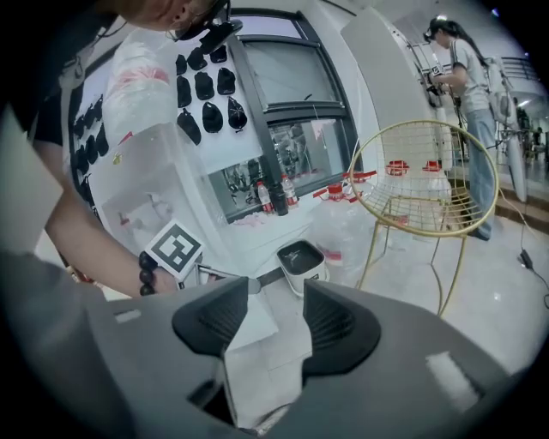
### Is point [290, 289] nearer the camera than point [178, 186] is?
No

### I'm wondering how far point [290, 289] is from point [278, 157].
97.0cm

### Please estimate how far point [322, 150] lies from point [204, 143].
103.5cm

### delta depth point [278, 157] vs point [187, 220]?
71.2cm

### how far away is point [331, 115] from point [178, 186]
135.1cm

